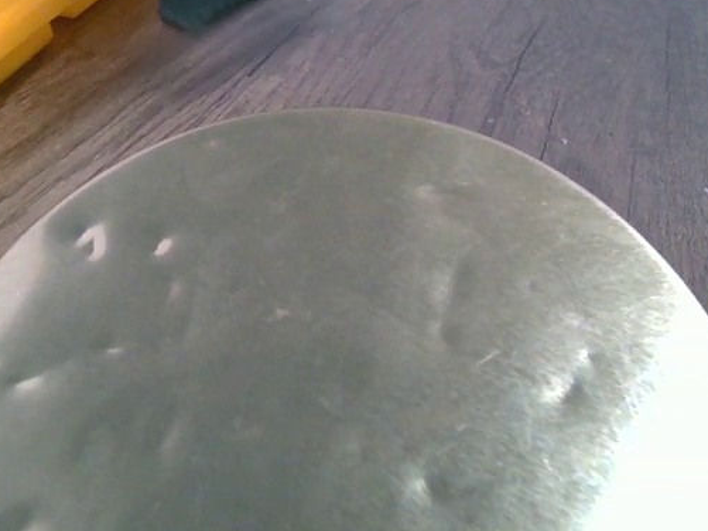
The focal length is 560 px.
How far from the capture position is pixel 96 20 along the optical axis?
26.2 centimetres

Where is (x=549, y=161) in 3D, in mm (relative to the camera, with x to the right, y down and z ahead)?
(69, -37, 197)

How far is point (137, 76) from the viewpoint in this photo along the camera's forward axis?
0.749ft

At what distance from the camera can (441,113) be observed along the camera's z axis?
0.216m

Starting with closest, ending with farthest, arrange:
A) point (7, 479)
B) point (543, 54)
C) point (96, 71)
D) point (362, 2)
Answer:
point (7, 479) < point (96, 71) < point (543, 54) < point (362, 2)

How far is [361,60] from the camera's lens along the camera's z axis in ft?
0.798

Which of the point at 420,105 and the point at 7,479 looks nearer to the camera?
the point at 7,479

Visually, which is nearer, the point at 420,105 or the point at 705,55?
the point at 420,105

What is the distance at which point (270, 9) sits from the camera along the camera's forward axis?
0.276 metres

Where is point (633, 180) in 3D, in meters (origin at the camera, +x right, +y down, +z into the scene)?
(0.096, -0.029, 0.192)

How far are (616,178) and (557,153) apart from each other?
2.2 cm

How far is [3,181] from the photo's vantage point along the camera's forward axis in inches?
7.07

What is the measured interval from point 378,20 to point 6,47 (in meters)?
0.165

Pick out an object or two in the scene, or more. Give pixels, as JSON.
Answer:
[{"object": "lid", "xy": [322, 377]}]

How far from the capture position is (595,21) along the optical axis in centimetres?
27.7

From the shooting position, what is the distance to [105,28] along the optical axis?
0.257m
